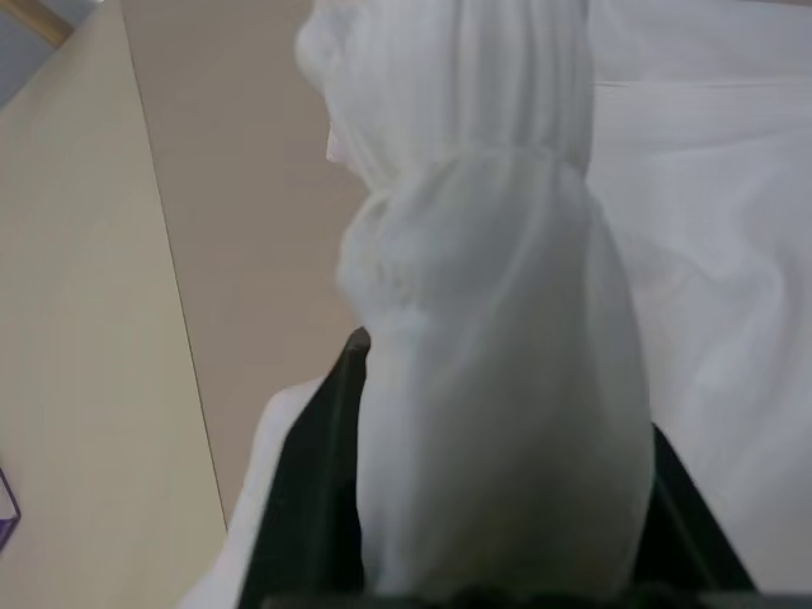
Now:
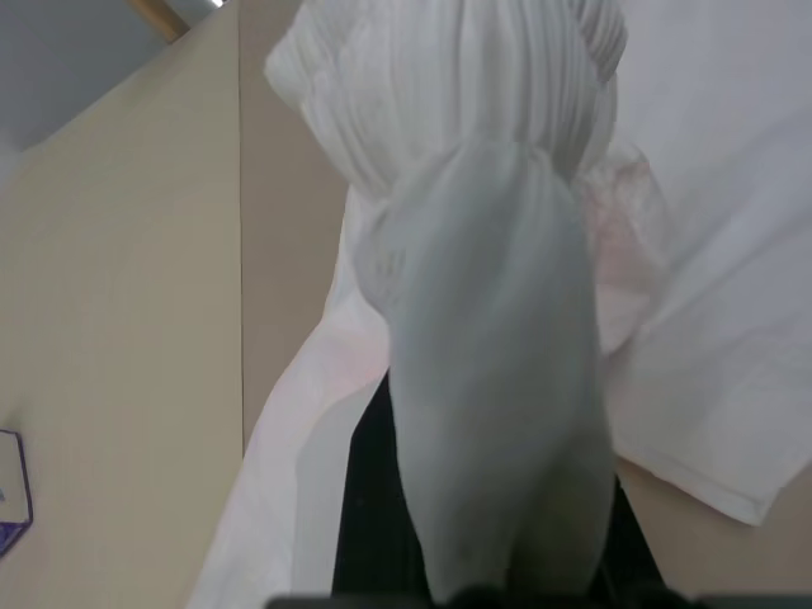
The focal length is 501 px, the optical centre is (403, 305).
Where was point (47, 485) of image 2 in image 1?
[27, 485]
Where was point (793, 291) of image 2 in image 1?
[603, 171]
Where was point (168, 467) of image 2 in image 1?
[136, 439]
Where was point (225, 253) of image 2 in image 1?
[152, 240]
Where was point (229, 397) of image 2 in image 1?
[179, 365]
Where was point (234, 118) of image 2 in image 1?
[137, 113]
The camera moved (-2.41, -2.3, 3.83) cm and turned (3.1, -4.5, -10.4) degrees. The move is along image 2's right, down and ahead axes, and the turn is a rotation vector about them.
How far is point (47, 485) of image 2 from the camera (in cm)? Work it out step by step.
In image 1: (27, 485)
Lens distortion: small
With the camera's turn undone = (27, 485) rotated by (-3.1, 4.5, 10.4) degrees = (52, 440)
Shift in y = 440 - 485 = -45 px
Pixels from centre = 440 - 305 = 135 px
Depth = (focal length · move down - pixels from centre · move ahead) / shift = (501 · (-2.3) - 135 · 3.83) / (-45) = (-1152.3 - 517.05) / (-45) = -1669.35 / (-45) = 37.1 cm
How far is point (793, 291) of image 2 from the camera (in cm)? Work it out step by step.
In image 1: (603, 171)
Lens distortion: too large to triangulate
Depth by eye ≈ 16.6 cm
